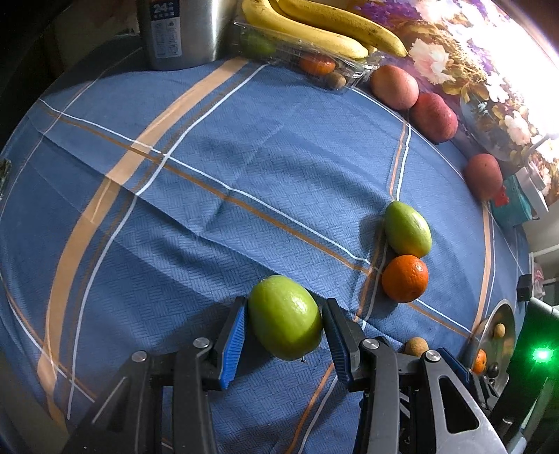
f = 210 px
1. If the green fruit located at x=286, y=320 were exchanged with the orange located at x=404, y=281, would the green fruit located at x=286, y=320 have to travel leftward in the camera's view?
No.
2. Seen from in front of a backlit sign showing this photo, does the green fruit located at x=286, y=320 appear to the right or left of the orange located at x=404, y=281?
Left.
